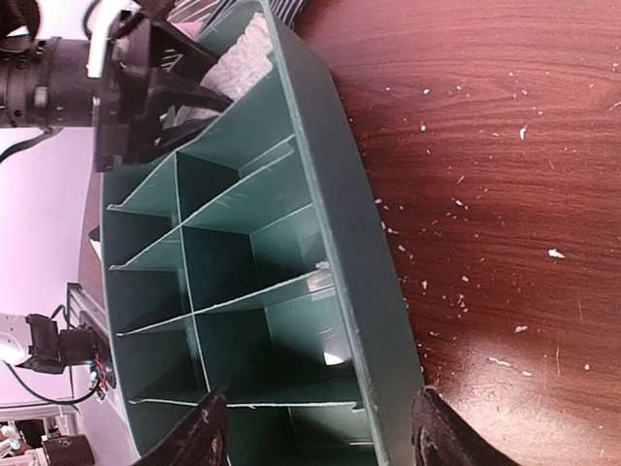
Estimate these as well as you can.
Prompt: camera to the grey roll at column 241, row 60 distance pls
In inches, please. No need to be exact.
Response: 8 in

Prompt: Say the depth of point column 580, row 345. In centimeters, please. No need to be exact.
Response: 12 cm

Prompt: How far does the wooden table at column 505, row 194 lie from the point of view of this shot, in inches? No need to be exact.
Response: 6 in

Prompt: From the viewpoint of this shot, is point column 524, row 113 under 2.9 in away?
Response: no

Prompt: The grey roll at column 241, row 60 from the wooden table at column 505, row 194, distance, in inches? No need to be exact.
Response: 7 in

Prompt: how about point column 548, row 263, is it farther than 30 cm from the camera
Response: no

